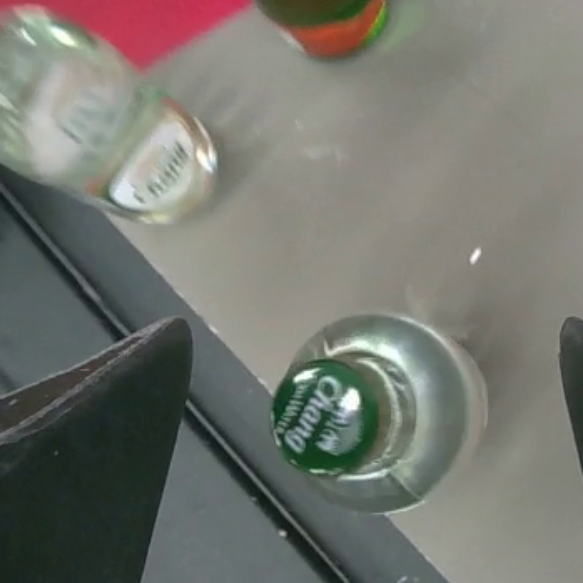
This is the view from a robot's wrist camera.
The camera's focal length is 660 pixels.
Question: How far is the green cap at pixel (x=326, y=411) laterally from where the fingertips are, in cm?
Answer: left 1.1

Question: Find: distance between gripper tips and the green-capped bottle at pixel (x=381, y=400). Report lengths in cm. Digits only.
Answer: 1.7

